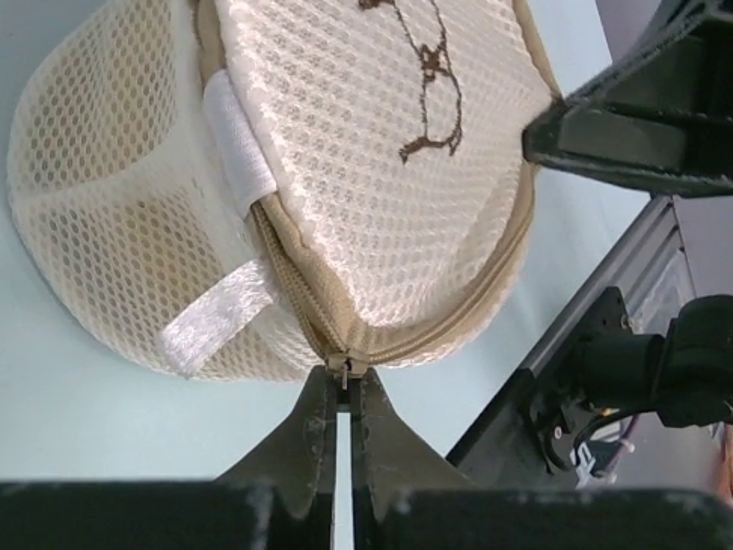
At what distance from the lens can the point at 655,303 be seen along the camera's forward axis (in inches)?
25.12

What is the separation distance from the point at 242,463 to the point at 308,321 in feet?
0.147

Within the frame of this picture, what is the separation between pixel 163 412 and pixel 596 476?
1.348 feet

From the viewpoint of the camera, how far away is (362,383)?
0.417 ft

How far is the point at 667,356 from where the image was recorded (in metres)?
0.428

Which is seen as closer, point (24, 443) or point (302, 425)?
point (302, 425)

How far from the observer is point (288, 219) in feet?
0.394

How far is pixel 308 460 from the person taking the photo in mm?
85

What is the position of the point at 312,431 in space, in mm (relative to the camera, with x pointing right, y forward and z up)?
(-9, 98, -26)

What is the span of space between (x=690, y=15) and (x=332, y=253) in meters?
0.188

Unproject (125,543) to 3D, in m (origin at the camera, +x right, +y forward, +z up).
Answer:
(-0.013, 0.031, -0.015)

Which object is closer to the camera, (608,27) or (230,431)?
(230,431)

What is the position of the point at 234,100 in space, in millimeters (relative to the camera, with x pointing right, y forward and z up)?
(-27, 119, 35)

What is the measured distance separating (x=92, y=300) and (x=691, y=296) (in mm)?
713

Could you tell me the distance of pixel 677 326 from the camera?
436mm

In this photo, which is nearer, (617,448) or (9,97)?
(9,97)

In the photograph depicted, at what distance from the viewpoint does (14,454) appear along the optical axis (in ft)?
0.668

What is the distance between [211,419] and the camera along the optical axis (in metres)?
0.261

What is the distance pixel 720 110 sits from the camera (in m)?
0.226

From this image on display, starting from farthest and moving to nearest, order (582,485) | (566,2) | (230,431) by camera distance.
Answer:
(566,2)
(582,485)
(230,431)

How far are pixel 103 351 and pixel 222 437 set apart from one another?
0.068m

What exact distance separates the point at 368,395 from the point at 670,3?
0.760 ft

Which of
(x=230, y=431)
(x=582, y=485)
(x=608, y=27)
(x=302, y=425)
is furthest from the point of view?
(x=608, y=27)
